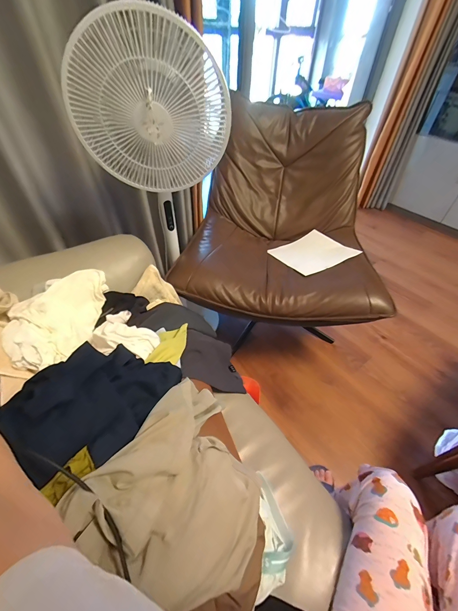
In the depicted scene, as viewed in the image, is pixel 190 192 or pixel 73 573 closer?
pixel 73 573

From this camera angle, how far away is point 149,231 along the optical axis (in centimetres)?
115.0

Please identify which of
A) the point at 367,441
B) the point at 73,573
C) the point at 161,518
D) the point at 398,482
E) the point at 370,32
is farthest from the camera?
the point at 370,32

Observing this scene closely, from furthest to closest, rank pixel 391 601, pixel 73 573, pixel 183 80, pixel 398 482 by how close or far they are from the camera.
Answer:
pixel 183 80
pixel 398 482
pixel 391 601
pixel 73 573

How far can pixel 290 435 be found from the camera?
3.306 ft

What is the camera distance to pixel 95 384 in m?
0.404

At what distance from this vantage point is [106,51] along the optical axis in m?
0.488

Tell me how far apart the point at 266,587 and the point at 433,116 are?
8.592ft

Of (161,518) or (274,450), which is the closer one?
(161,518)

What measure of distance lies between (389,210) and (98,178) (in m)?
2.366

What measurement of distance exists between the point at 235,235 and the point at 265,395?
70.9 cm

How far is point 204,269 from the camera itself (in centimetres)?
91.9

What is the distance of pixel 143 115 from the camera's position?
572mm

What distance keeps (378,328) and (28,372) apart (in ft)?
4.849

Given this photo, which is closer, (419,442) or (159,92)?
(159,92)

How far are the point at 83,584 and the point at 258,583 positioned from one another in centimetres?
37.8

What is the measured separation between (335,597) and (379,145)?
2662 mm

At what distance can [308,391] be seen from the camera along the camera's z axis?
1114 mm

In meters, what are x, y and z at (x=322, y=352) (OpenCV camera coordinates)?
(0.446, 0.227, 1.259)

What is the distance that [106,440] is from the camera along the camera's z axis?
38.7 centimetres

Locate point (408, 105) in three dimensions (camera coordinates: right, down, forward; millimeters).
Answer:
(1252, -1391, 1829)

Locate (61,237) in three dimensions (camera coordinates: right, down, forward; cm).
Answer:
(-62.1, -25.2, 97.6)

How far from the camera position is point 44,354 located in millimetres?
509
